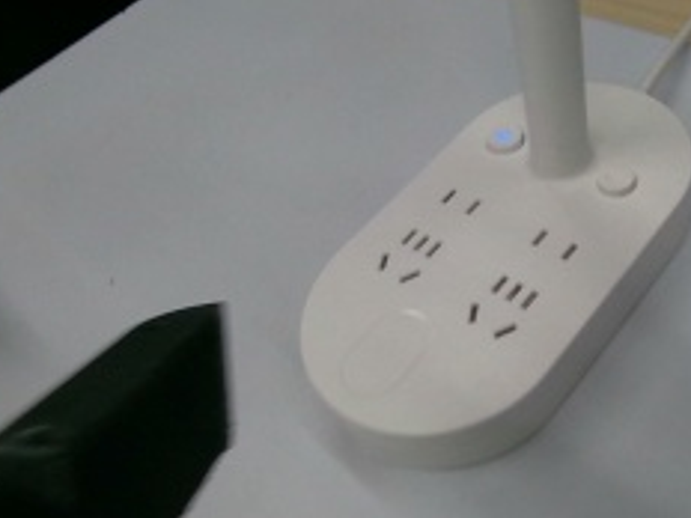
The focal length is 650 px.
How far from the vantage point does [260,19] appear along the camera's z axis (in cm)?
46.5

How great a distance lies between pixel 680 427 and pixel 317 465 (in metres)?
0.127

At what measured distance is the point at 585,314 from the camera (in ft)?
0.661

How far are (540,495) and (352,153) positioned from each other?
0.658 ft

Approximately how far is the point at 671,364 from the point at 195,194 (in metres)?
0.255

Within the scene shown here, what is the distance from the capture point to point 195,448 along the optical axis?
0.273 feet

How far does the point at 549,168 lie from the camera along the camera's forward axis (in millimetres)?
237

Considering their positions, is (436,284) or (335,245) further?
(335,245)

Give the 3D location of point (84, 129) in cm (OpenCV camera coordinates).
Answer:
(-16.4, -8.2, 44.6)

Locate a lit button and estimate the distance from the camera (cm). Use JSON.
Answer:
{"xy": [501, 141], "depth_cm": 26.0}

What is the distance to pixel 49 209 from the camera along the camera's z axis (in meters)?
0.402

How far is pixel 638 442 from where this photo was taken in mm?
198

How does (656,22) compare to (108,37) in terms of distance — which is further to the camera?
(108,37)

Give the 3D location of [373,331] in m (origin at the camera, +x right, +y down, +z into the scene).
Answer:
(0.011, 0.026, 0.227)

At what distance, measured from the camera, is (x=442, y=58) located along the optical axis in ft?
1.206

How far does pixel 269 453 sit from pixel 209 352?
0.170m

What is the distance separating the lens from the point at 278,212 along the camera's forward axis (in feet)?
1.085
